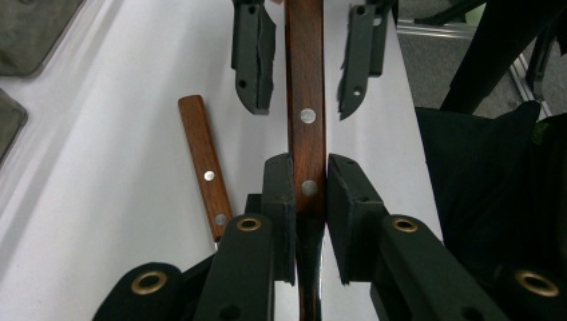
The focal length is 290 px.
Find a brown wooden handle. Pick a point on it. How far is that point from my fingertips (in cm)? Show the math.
Where the fingertips would meet: at (309, 177), depth ≈ 11.2 cm
Brown wooden handle: at (191, 104), depth ≈ 18.6 cm
Ahead = object depth - fingertip depth = 18.6 - 11.2 = 7.4 cm
Right of the fingertips ≈ -6.9 cm
Down from the fingertips ≈ -4.2 cm
Total distance = √(ahead² + right² + down²) = √(7.4² + (-6.9)² + (-4.2)²) = 11.0 cm
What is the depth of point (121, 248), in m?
0.15
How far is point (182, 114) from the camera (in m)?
0.18
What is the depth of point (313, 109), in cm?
9.7
